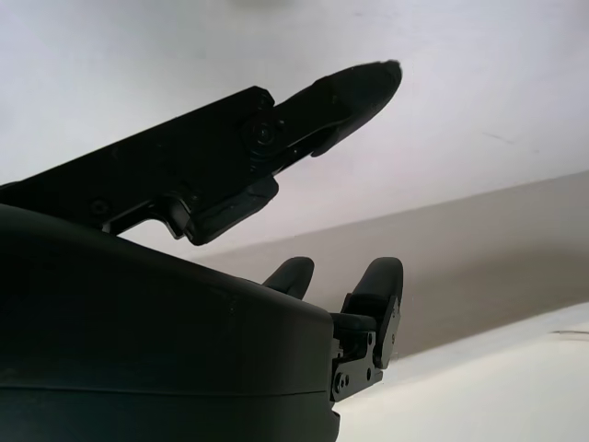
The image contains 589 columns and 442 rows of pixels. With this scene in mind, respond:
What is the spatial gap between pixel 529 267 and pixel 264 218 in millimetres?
609

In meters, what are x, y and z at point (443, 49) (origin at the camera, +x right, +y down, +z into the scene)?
(0.142, -0.174, 0.361)

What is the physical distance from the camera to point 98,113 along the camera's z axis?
322mm

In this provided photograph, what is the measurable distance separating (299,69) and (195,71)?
94 millimetres

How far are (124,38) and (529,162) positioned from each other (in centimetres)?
69.8

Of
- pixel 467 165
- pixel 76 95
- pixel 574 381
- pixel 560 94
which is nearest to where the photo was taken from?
pixel 76 95

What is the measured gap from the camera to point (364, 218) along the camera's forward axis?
0.733 meters

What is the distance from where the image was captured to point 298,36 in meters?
0.304

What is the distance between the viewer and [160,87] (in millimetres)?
313

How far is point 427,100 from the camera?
1.417 ft

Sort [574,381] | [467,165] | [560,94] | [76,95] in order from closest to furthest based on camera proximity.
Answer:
[76,95] → [560,94] → [467,165] → [574,381]

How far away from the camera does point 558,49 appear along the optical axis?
15.86 inches

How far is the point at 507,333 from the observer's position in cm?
66.1

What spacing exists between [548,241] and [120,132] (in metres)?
0.875

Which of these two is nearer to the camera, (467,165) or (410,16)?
(410,16)

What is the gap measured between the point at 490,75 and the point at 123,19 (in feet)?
1.255

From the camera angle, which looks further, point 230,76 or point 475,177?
point 475,177

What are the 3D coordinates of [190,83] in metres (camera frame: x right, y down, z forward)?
(-0.098, -0.123, 0.319)

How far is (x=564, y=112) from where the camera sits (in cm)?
53.8

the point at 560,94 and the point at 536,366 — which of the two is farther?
the point at 536,366

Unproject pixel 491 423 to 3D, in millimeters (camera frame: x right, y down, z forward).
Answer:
(367, 389, 693)

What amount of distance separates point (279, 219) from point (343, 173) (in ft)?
0.504

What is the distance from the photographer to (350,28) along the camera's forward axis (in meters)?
0.309
